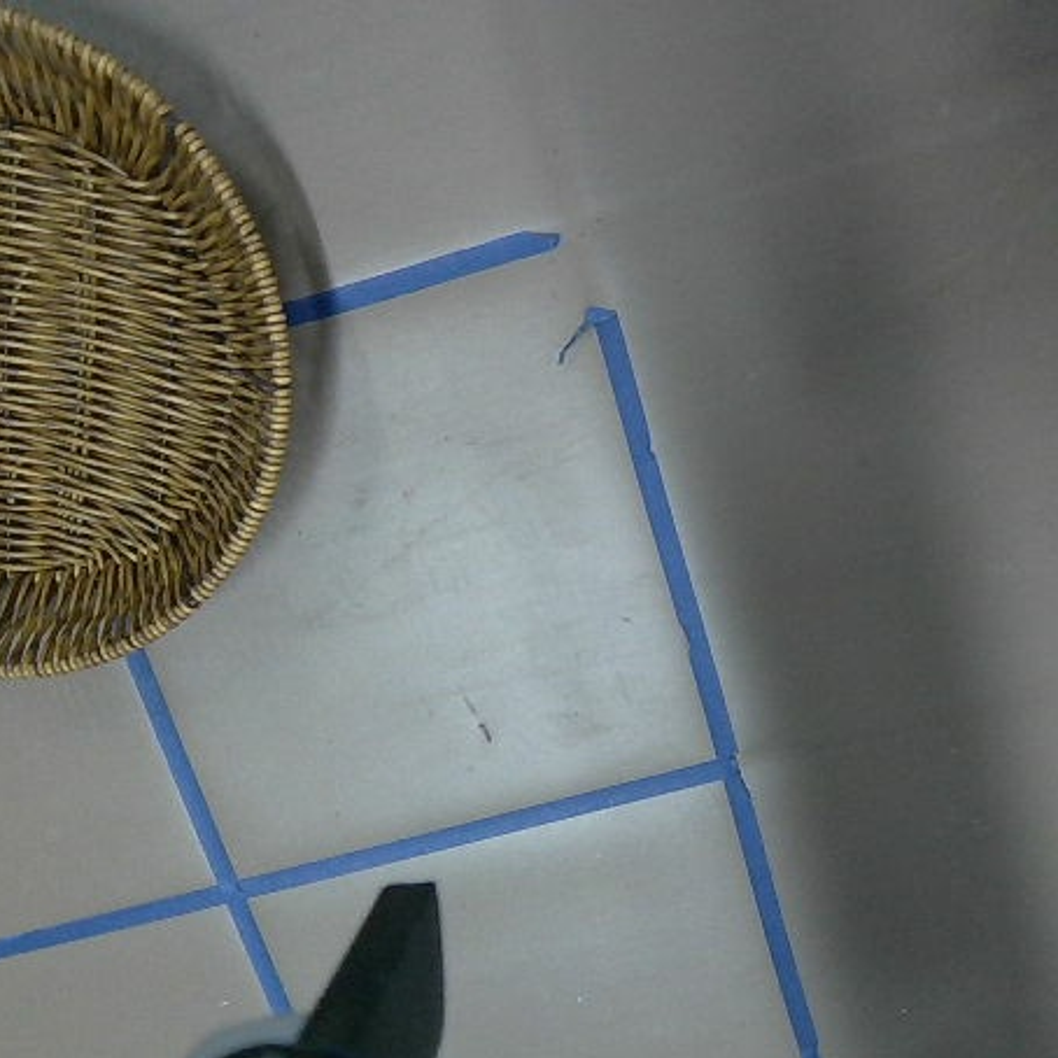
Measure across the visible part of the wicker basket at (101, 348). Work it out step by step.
True span ≈ 23.0 cm
Edges: (99, 52), (99, 660)
Apparent span = 660 - 52 = 608 px
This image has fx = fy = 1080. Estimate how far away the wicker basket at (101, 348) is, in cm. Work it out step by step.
Depth = focal length * true span / apparent span = 1080 * 23.0 / 608 = 40.9 cm
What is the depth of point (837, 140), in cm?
42.0
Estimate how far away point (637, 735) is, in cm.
47.8
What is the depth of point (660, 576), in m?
0.46
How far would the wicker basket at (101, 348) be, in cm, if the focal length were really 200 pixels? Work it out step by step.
Depth = focal length * true span / apparent span = 200 * 23.0 / 608 = 7.6 cm
